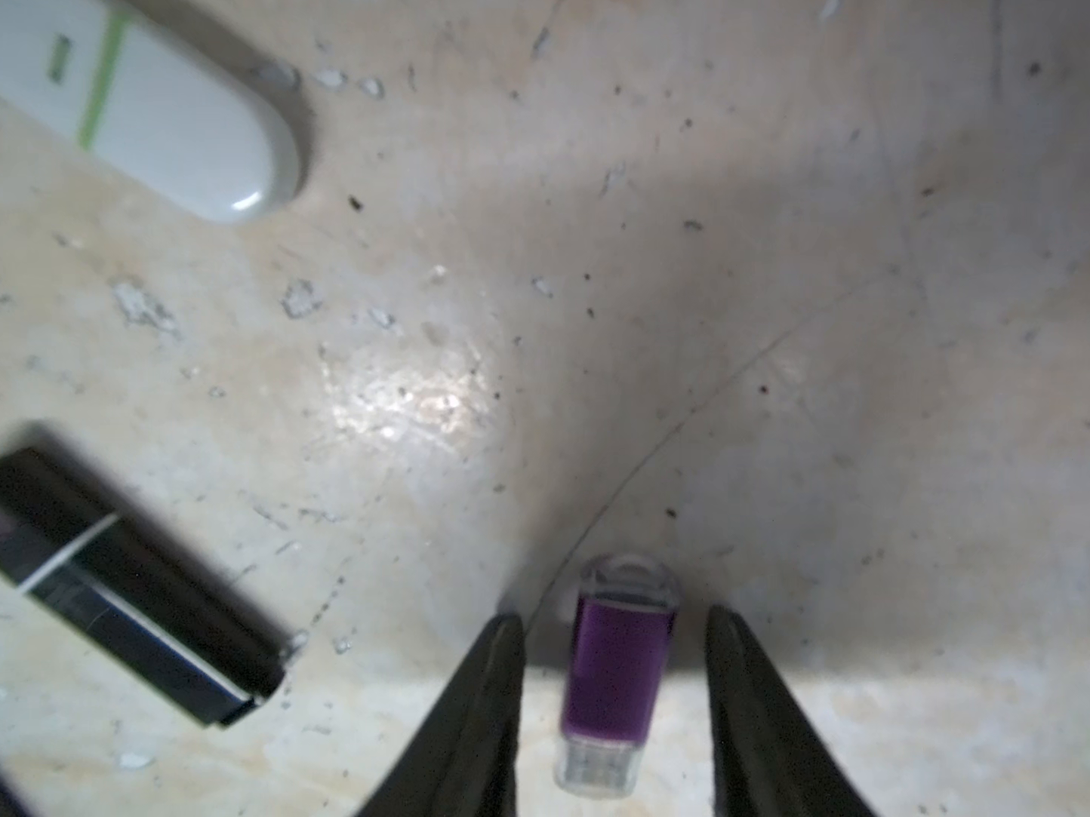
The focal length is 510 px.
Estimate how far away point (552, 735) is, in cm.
10.4
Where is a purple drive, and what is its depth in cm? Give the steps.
Location: (630, 588)
Edges: (570, 667), (659, 684)
Apparent size = √((659 - 570)² + (684 - 667)²) = 91 px
True size ≈ 1.6 cm
Depth = focal length × true size / apparent size = 510 × 1.6 / 91 = 9.0 cm
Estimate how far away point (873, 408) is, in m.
0.079
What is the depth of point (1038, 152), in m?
0.067
